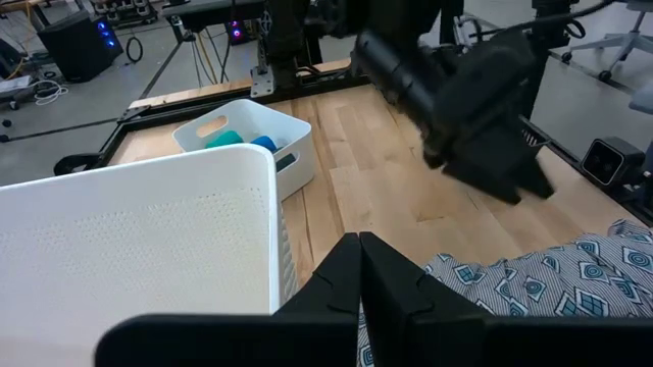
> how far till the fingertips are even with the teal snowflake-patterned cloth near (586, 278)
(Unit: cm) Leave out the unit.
10.2
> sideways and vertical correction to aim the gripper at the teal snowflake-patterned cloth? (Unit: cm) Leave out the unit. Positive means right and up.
(17.4, -8.7)
